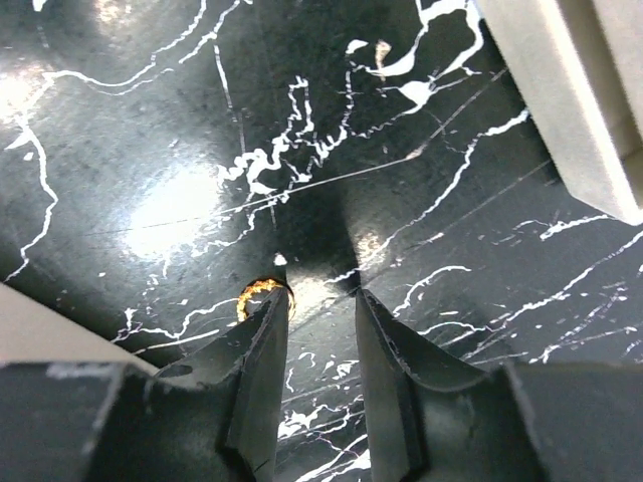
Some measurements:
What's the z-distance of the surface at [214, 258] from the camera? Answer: 5.6 in
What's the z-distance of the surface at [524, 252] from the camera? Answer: 6.2 in
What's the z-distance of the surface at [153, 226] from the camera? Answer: 5.3 in
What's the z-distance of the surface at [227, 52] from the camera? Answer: 4.5 in
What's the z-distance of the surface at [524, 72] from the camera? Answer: 4.6 in
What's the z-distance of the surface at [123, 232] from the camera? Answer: 5.3 in
